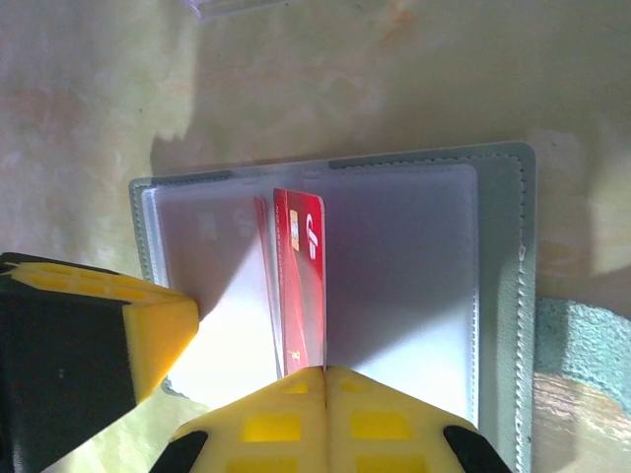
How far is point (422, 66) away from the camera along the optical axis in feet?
0.353

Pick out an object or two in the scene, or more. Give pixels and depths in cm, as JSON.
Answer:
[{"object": "red card", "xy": [301, 287], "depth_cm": 11.0}, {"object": "open card holder", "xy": [501, 296], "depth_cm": 10.0}]

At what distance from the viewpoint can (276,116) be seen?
0.443ft

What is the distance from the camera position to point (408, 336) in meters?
0.116

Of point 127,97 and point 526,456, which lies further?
point 127,97

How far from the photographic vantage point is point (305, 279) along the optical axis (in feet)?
0.348

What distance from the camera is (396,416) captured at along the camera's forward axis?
7.0 centimetres

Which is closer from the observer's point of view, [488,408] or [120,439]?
[488,408]

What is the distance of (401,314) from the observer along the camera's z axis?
0.380ft

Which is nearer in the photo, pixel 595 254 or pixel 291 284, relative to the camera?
pixel 595 254

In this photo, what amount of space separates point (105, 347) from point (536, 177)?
134 millimetres

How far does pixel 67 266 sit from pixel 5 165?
150mm

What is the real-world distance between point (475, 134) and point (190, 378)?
0.154 metres

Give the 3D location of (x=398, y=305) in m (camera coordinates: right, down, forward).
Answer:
(0.024, 0.021, 0.116)

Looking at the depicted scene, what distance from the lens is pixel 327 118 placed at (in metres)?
0.125

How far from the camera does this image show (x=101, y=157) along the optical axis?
19.0cm

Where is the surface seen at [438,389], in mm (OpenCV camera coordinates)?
(36, 46, 114)

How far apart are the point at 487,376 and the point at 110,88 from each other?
0.634ft
